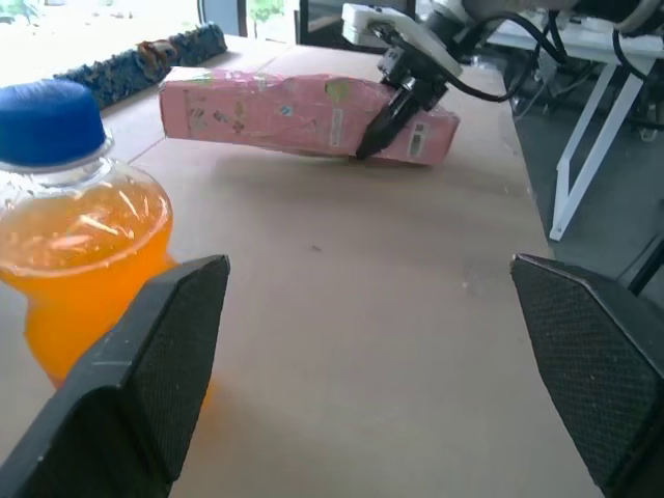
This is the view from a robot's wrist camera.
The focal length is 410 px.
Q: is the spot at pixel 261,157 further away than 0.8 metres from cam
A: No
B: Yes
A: A
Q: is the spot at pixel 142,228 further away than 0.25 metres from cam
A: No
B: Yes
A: A
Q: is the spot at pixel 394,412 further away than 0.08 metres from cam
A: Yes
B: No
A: A
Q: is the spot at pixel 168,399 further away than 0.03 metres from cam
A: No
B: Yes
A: B
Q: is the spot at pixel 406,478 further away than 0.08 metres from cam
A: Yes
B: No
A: A
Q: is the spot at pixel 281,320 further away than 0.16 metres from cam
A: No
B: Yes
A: B
